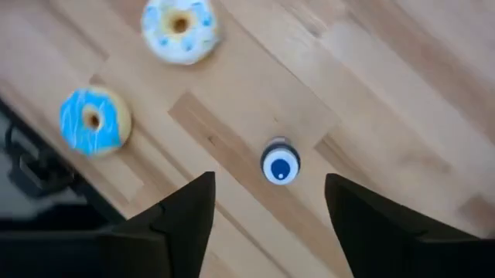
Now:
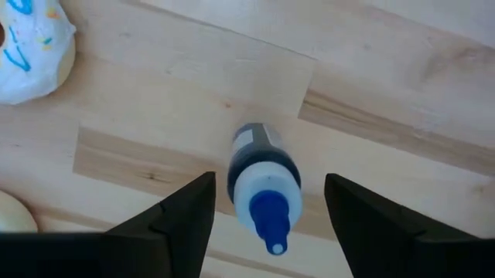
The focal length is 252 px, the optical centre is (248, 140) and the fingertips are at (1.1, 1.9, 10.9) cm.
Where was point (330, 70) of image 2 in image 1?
[345, 129]
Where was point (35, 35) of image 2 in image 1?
[202, 36]
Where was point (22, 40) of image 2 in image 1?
[196, 36]
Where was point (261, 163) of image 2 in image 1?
[281, 151]
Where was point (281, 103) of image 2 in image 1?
[306, 133]
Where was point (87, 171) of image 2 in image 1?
[175, 116]
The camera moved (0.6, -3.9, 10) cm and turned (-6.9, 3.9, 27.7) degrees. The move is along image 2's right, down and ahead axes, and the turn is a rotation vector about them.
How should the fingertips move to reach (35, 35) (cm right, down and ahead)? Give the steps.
Same point in image 1: (202, 36)
Lens distortion: small
Without the rotation = (202, 36) rotated by (6.9, -3.9, -27.7) degrees = (127, 38)
Disparity in x = 127 - 35 = 92 px
Pixels from centre = 127 - 248 = -121 px
Depth = (focal length * move right - pixels from centre * move ahead) / disparity = (252 * 0.6 - (-121) * 10) / 92 = (151.2 - (-1210)) / 92 = 1361.2 / 92 = 14.8 cm
Right of the camera = (x - centre x) * depth / focal length = (35 - 248) * 14.8 / 252 = -12.5 cm
Down from the camera = (y - centre y) * depth / focal length = (35 - 140) * 14.8 / 252 = -6.2 cm
From the fingertips = (right, down, depth) - fingertips = (-12.5, -6.2, 14.8) - (1.1, 1.9, 10.9) = (-13.6, -8.1, 3.9) cm
Between the fingers? no
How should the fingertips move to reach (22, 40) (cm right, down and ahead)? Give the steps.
Same point in image 1: (196, 36)
Lens distortion: small
Without the rotation = (196, 36) rotated by (6.9, -3.9, -27.7) degrees = (122, 41)
Disparity in x = 122 - 22 = 100 px
Pixels from centre = 122 - 248 = -126 px
Depth = (focal length * move right - pixels from centre * move ahead) / disparity = (252 * 0.6 - (-126) * 10) / 100 = (151.2 - (-1260)) / 100 = 1411.2 / 100 = 14.1 cm
Right of the camera ~ -12.8 cm
Down from the camera ~ -5.7 cm
From the fingertips = (right, down, depth) - fingertips = (-12.8, -5.7, 14.1) - (1.1, 1.9, 10.9) = (-13.9, -7.6, 3.2) cm
Between the fingers? no
